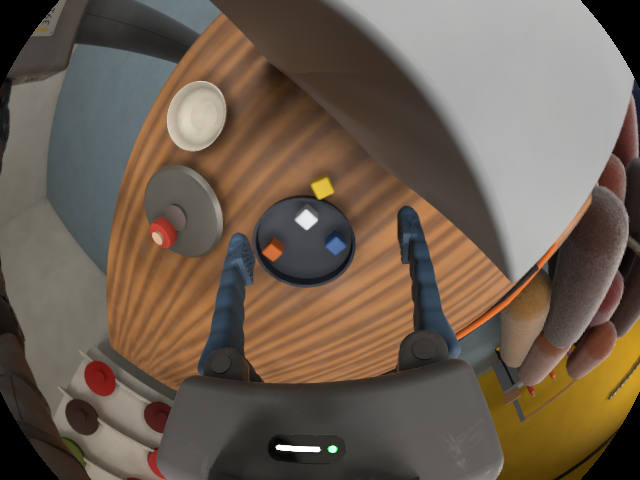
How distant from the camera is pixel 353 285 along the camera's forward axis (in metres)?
0.43

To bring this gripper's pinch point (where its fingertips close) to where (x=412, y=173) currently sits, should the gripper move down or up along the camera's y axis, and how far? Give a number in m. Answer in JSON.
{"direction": "up", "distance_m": 0.040}

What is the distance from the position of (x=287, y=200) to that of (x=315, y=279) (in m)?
0.17

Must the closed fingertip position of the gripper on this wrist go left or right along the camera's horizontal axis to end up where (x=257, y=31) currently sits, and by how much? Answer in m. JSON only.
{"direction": "left", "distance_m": 0.045}

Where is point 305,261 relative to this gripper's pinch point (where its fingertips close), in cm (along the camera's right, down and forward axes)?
(-2.9, 4.4, 22.0)

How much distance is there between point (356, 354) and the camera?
56.9 cm

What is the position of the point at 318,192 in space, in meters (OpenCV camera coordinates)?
(-0.002, -0.069, 0.307)

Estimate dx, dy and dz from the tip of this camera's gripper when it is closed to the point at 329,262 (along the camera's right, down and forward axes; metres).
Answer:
(0.016, 0.046, 0.220)

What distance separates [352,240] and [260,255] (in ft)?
0.54

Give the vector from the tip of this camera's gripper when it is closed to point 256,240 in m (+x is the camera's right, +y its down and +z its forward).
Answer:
(-0.112, 0.005, 0.182)

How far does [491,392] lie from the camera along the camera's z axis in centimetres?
261.2

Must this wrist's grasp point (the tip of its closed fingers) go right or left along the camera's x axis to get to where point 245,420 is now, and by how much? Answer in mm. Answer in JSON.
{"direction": "left", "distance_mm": 22}

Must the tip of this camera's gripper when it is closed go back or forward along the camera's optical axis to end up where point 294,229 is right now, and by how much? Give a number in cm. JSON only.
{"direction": "forward", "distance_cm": 18.7}

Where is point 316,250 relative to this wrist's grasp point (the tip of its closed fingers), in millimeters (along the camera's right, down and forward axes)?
(-8, 23, 207)

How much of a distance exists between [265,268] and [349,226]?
0.17 metres

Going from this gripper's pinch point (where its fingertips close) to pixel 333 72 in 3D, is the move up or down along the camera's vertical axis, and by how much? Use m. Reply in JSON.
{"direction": "up", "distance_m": 0.075}

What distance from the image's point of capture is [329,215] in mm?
350

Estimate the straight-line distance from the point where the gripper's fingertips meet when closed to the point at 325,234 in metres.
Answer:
0.19

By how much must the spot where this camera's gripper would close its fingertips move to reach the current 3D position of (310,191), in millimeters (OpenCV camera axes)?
(-17, -73, 158)

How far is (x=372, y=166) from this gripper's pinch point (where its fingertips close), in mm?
192
